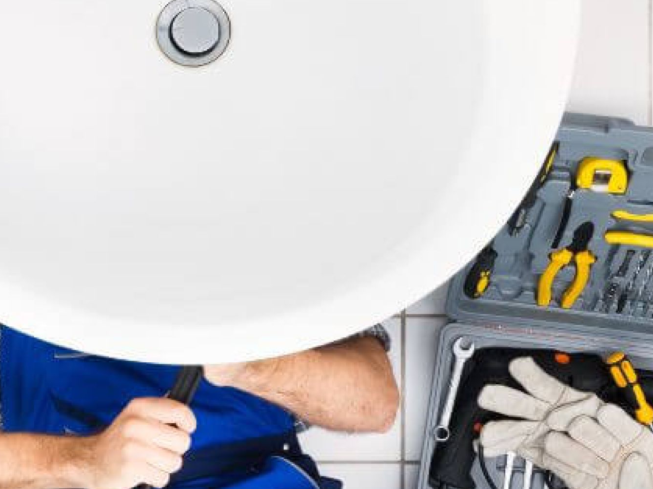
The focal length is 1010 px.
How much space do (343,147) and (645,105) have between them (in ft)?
2.38

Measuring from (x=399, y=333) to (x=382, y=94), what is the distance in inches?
33.2

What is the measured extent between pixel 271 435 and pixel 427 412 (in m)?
0.37

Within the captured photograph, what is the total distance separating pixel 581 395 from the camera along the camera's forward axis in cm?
139

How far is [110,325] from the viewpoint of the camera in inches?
24.7

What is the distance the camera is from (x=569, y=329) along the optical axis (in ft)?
4.59

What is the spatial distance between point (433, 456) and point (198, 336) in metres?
0.86

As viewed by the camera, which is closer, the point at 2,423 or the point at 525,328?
the point at 2,423

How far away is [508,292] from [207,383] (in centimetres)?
49

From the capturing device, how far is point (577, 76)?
1337mm

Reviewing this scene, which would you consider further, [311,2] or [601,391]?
[601,391]

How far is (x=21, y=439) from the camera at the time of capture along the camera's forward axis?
0.92m

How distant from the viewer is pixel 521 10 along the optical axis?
657 millimetres

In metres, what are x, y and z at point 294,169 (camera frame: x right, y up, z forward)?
(-0.02, 0.05, 0.71)

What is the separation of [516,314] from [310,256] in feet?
2.54

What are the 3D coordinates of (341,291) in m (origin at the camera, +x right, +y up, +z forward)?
(0.01, -0.03, 0.64)

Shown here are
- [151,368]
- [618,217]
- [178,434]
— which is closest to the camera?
[178,434]

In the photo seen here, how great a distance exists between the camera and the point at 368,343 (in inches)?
40.7

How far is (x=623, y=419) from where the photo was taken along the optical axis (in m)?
1.38

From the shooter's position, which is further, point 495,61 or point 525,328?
point 525,328

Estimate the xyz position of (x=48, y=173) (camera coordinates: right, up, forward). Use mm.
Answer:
(-193, 49, 700)

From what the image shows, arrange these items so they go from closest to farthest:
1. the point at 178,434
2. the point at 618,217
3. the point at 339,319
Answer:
the point at 339,319 < the point at 178,434 < the point at 618,217

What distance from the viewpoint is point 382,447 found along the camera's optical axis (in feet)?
4.94
